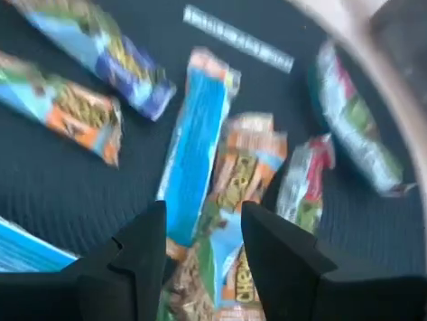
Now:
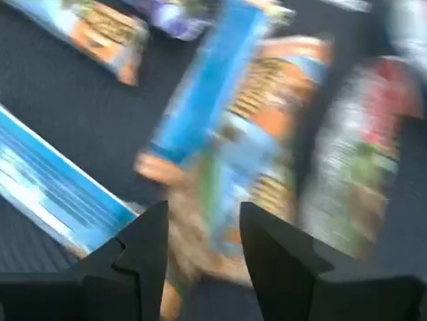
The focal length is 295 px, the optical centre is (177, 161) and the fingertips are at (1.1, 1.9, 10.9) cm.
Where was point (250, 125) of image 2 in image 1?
[232, 214]
